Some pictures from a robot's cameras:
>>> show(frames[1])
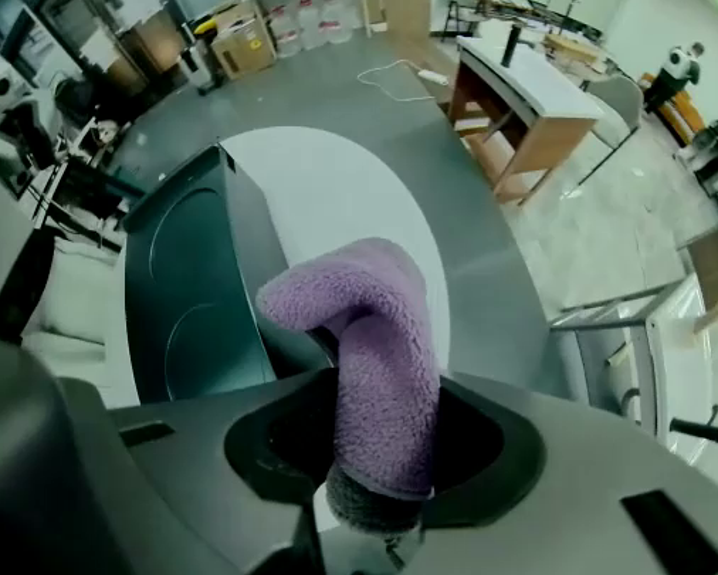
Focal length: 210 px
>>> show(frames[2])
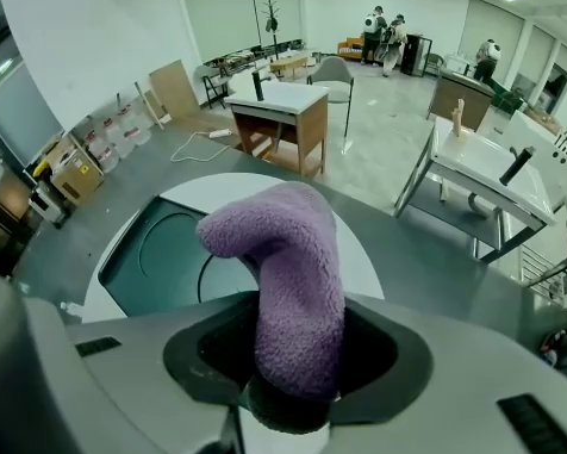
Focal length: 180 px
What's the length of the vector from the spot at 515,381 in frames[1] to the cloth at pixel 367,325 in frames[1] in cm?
95.4 cm.
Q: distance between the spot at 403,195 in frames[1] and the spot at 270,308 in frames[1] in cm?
16.3 cm.
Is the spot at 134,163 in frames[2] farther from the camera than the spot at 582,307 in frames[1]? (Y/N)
Y.
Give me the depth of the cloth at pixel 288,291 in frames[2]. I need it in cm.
8.6 cm.
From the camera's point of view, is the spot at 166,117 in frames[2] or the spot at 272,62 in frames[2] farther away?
The spot at 272,62 in frames[2].
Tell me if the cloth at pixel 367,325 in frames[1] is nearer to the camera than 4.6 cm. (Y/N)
N.
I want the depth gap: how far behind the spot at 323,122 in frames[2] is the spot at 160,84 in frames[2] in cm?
87.0 cm.
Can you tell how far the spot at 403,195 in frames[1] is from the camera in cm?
19.1 cm.
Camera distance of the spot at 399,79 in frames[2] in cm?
275.5 cm.
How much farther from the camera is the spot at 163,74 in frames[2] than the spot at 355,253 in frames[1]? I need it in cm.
184.5 cm.
